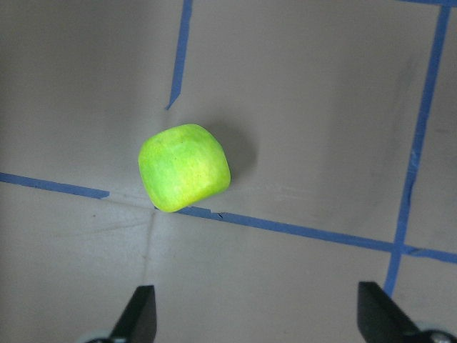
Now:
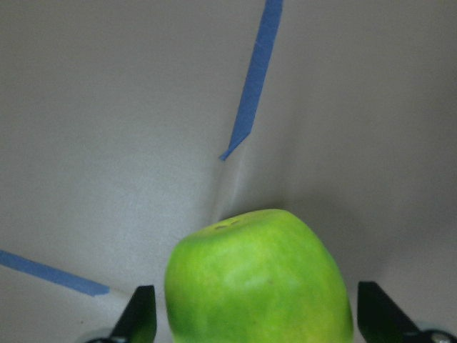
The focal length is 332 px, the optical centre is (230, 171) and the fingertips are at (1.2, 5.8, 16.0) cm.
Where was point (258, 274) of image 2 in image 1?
[177, 141]
